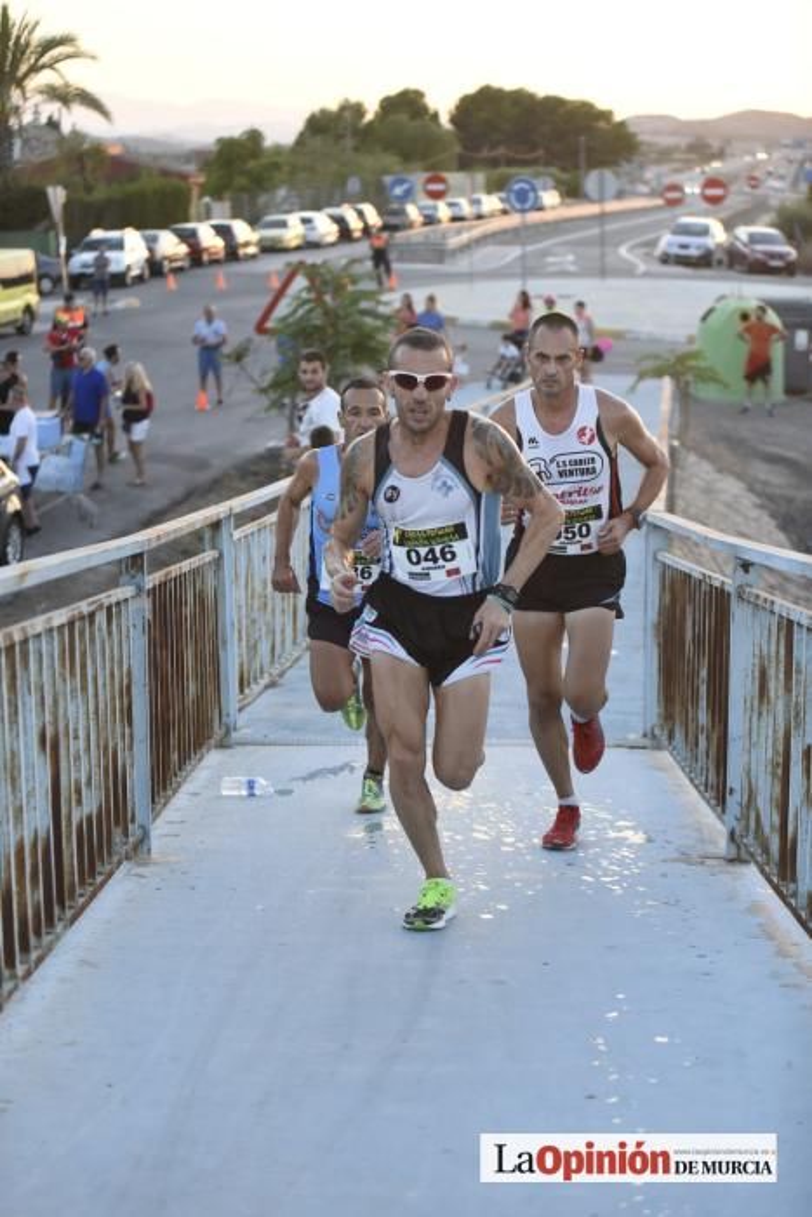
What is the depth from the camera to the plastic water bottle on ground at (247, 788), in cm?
774.6
